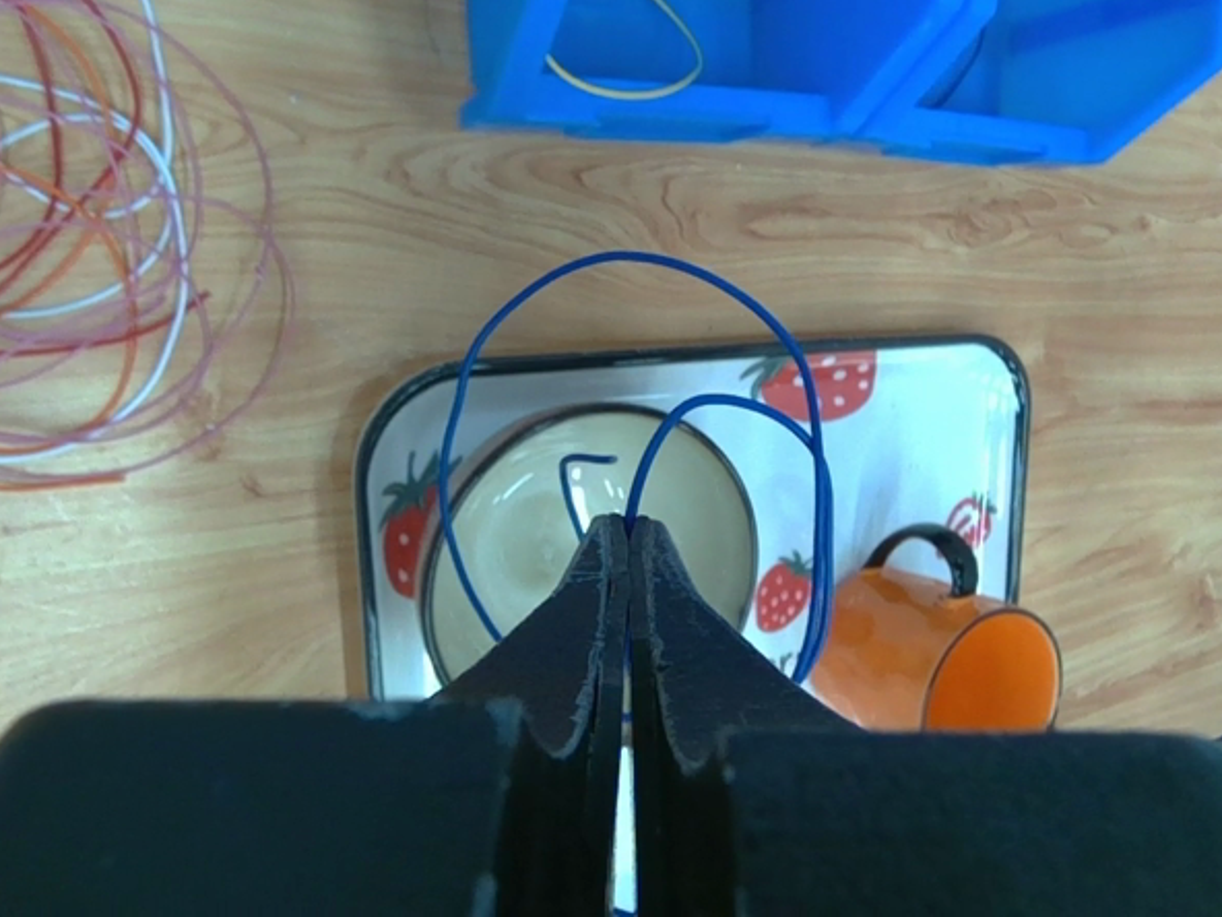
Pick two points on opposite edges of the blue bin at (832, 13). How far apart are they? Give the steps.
Physical span ≈ 17.7 cm
Edge pixels: (471, 33), (977, 33)
Span in the image = 977 - 471 = 506 px
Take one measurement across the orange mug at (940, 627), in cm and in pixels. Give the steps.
Physical span ≈ 9.7 cm
Edge pixels: (830, 627), (1047, 627)
Span in the image = 1047 - 830 = 217 px
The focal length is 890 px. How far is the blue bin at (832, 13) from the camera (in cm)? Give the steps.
Distance from the camera = focal length × physical span / span in the image = 890 × 17.7 / 506 = 31.1 cm
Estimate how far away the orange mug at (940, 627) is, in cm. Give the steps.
Distance from the camera = focal length × physical span / span in the image = 890 × 9.7 / 217 = 39.8 cm
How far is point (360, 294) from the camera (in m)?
0.332
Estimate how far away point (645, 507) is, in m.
0.353
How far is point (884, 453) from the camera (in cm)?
45.4
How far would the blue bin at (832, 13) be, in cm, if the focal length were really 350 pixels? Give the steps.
Distance from the camera = focal length × physical span / span in the image = 350 × 17.7 / 506 = 12.2 cm
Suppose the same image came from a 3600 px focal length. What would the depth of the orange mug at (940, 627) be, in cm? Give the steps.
Distance from the camera = focal length × physical span / span in the image = 3600 × 9.7 / 217 = 160.9 cm
